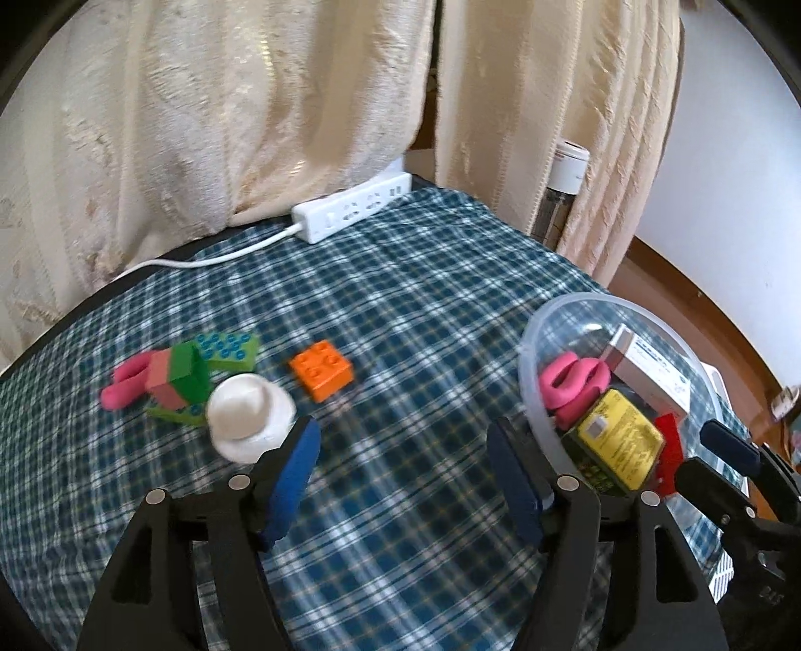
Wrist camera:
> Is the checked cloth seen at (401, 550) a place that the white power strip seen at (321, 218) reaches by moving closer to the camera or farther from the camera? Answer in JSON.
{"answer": "closer"}
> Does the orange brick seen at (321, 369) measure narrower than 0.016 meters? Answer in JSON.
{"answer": false}
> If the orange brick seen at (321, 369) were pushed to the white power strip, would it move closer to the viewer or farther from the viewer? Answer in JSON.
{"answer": "farther"}
